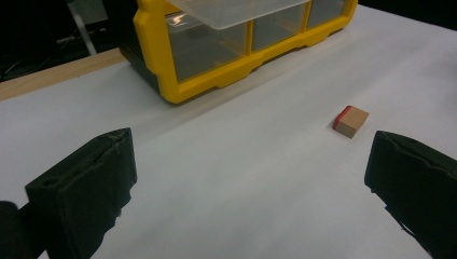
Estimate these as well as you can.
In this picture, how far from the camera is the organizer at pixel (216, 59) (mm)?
That's 298 mm.
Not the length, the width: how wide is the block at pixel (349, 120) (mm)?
Looks like 25 mm.
